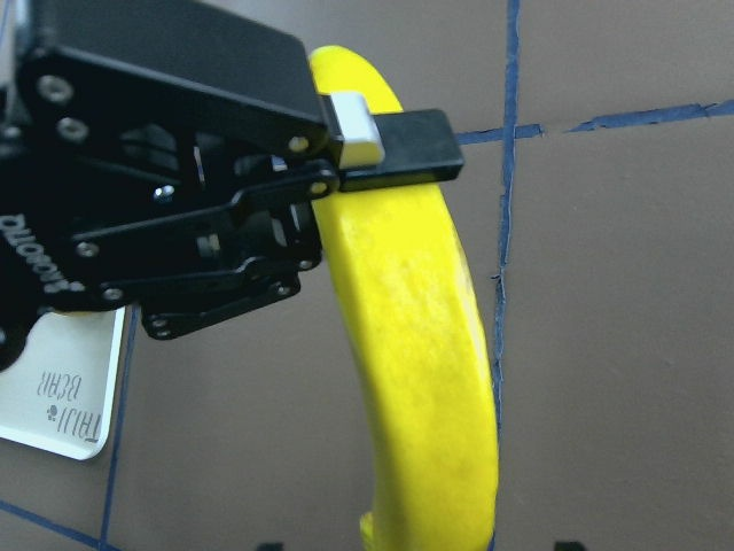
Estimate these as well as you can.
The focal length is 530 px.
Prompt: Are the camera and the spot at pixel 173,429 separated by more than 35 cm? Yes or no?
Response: yes

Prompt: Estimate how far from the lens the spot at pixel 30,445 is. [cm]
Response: 62.6 cm

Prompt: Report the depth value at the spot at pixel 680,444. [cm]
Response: 32.4 cm

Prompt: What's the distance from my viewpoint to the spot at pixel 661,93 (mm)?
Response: 360 mm

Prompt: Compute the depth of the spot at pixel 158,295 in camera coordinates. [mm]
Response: 162 mm

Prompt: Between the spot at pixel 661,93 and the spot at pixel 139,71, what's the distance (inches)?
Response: 14.5 in

